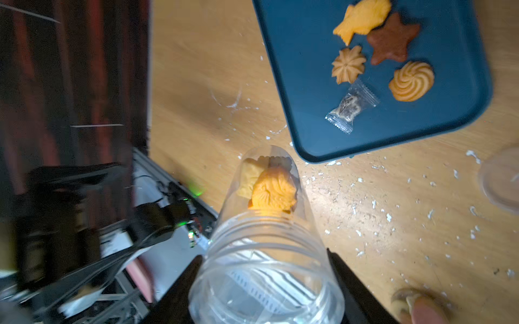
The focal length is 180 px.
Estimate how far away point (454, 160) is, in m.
0.21
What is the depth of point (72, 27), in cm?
41.4
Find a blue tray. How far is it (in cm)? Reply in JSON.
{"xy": [303, 84], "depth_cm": 28.4}
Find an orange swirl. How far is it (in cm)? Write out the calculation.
Pixel: (411, 81)
Endpoints: (402, 67), (422, 95)
Size in pixels = √((422 - 402)² + (95 - 67)²) = 34 px
Real size ≈ 3.8 cm
Depth = focal length × real size / size in pixels = 180 × 3.8 / 34 = 20.1 cm
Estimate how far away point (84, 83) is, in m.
0.47
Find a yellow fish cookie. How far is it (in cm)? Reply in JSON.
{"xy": [362, 19], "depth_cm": 21.9}
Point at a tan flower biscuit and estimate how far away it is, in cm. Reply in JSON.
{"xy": [348, 64], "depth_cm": 24.0}
